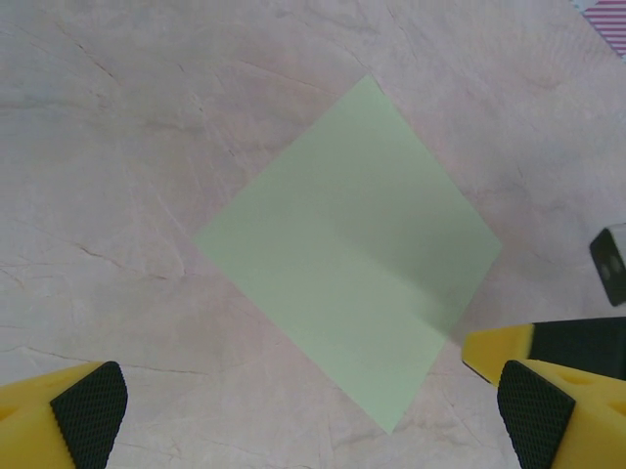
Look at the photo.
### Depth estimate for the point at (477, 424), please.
Roughly 29.8 cm.

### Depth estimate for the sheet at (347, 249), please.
Roughly 27.0 cm.

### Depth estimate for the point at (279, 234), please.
Roughly 25.0 cm.

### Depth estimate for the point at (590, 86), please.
Roughly 43.8 cm.

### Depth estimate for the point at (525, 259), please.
Roughly 35.0 cm.

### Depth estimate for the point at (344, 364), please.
Roughly 25.7 cm.

